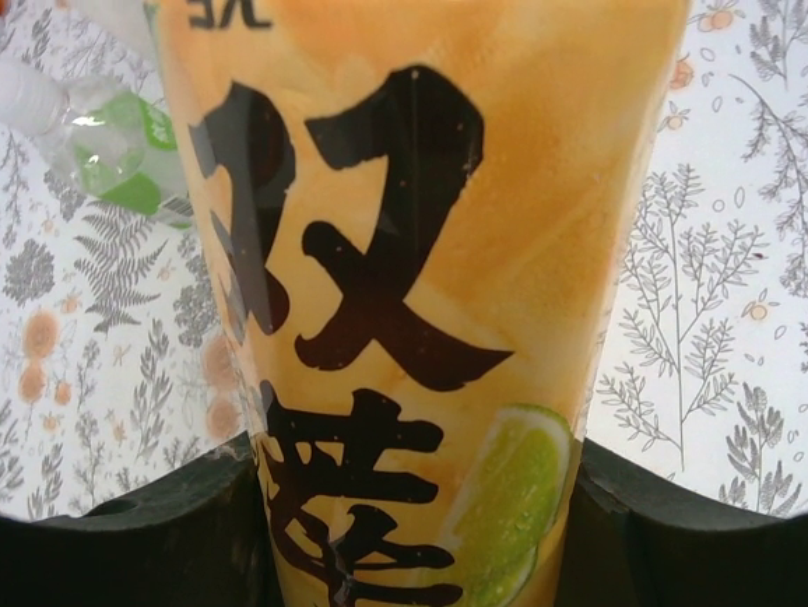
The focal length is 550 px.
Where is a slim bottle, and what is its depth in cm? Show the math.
Pixel: (99, 136)
Endpoints: (66, 179), (127, 90)
Size in pixels = sqrt((127 - 66)^2 + (179 - 90)^2) = 108 px
Physical size ≈ 6.3 cm
Distance = focal length * physical size / size in pixels = 550 * 6.3 / 108 = 32.1 cm
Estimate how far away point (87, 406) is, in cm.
43.9
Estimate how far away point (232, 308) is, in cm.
7.2
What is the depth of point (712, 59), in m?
0.311
